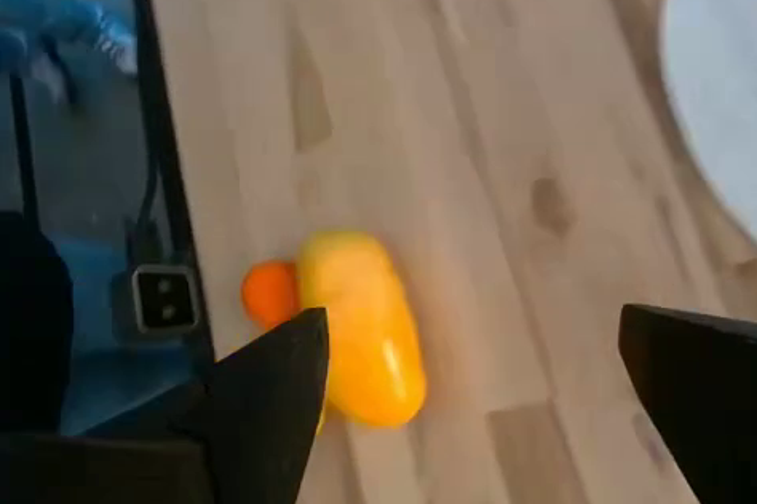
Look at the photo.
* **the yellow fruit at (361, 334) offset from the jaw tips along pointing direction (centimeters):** 13.6
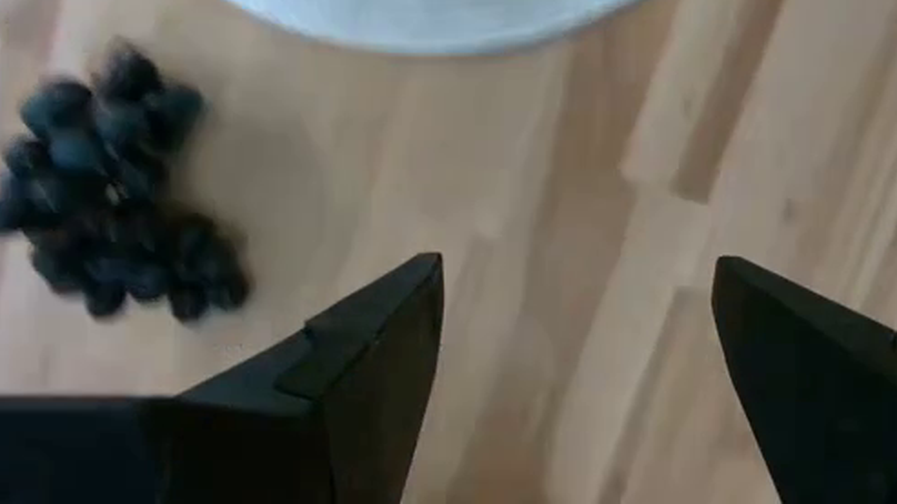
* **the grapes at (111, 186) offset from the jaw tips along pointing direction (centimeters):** 11.8
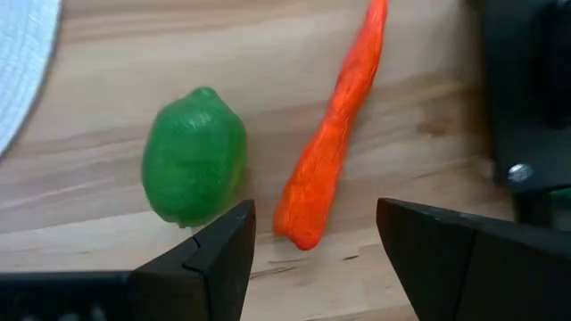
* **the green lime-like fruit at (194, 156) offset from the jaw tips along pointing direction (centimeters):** 2.7
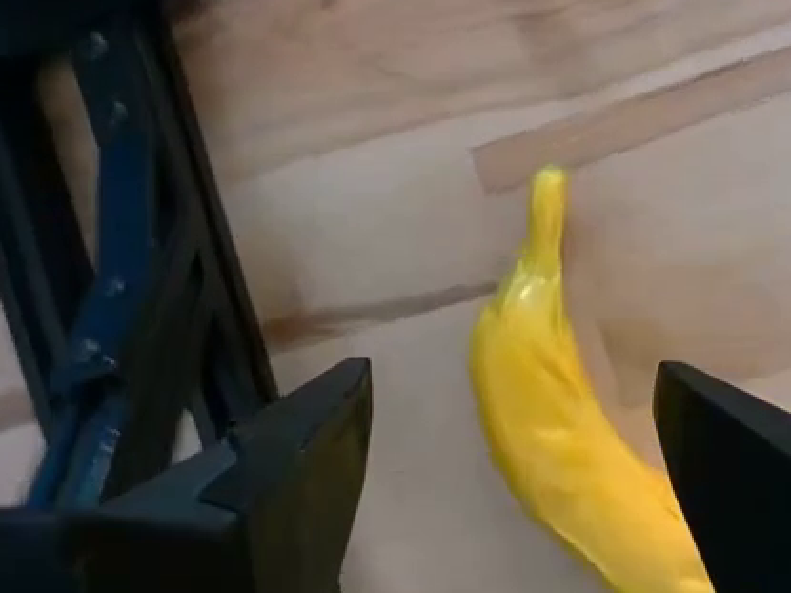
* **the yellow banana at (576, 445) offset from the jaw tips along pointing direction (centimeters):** 3.5
